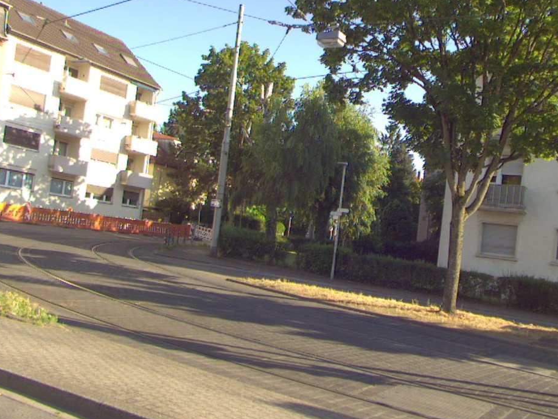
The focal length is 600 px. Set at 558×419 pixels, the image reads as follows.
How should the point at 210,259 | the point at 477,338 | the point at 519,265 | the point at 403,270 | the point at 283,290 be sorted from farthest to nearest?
the point at 210,259
the point at 519,265
the point at 403,270
the point at 283,290
the point at 477,338

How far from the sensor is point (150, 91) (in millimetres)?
52017

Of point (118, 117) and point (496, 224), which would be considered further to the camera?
point (118, 117)

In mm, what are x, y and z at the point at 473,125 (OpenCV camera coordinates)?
(4719, -1957, 14320)

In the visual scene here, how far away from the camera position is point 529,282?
66.6ft

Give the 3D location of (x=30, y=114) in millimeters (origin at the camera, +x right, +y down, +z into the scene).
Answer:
(-17220, -6340, 43268)

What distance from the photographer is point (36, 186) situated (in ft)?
144

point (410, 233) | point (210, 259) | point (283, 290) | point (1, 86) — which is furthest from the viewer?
point (410, 233)

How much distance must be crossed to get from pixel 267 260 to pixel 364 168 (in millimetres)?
9584

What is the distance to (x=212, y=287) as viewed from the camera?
1648cm

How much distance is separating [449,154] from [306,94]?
14.2 m

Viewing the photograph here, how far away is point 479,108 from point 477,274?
933 centimetres

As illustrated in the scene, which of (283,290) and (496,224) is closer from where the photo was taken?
(283,290)

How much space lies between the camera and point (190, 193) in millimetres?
60044

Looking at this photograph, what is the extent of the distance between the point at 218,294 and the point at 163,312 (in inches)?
165

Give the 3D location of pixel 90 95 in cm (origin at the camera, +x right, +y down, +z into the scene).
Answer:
(-1394, -813, 4612)

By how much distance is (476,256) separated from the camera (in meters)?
25.5

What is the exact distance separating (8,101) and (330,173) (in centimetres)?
2327

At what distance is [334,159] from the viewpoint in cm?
2816

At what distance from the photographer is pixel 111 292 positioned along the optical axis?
12457 millimetres

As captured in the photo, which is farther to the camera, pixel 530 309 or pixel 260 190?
pixel 260 190

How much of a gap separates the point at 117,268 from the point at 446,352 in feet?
36.5

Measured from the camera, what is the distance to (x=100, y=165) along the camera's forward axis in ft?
159
